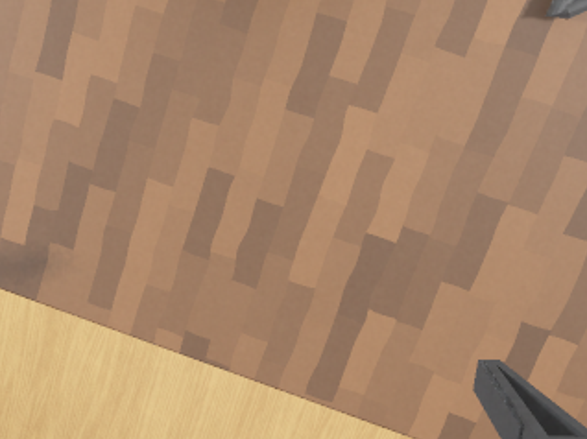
Camera distance of the spot at pixel (x=497, y=257), in centimeters? Roughly is fine. Don't use digits.
Answer:
Twenty-two centimetres.
What's the straight distance from the spot at pixel (x=373, y=91) over to the spot at pixel (x=312, y=430), in centimeters? Roughly is fine. Don't use digits.
Answer:
One hundred six centimetres.
Does the spot at pixel (x=189, y=32) appear deeper in the image than the spot at pixel (x=312, y=430)? Yes or no?
Answer:
No.
Camera distance of the spot at pixel (x=107, y=214), in centimeters? Roughly is fine. Don't use digits.
Answer:
Twenty-two centimetres.
What's the camera's distance to the spot at pixel (x=58, y=189), in centimeters? Roughly is fine. Don't use digits.
Answer:
Twenty-two centimetres.
How far apart are the spot at pixel (x=497, y=257) and the spot at pixel (x=107, y=214) in real space, point to point, in centimeters? Roughly is fine. Don't use digits.
Answer:
Fourteen centimetres.
How far is the spot at pixel (x=189, y=32) located from the spot at pixel (x=364, y=30), in centimeters? Roughly is fine. Don't use digits.
Answer:
Six centimetres.
How far back from the lens is the spot at pixel (x=373, y=91), in centimeters? Roughly is fine. Don't use digits.
Answer:
Twenty-one centimetres.
